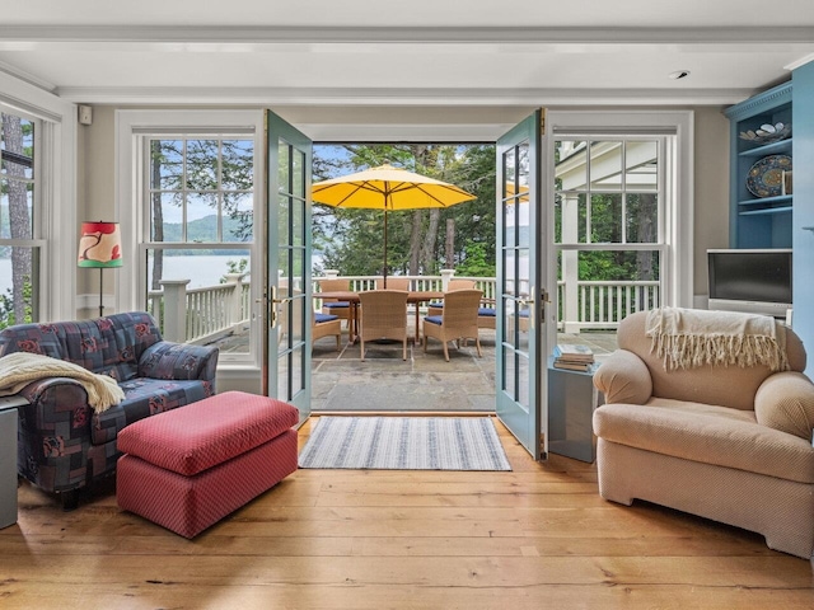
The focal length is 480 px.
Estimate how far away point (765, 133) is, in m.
3.332
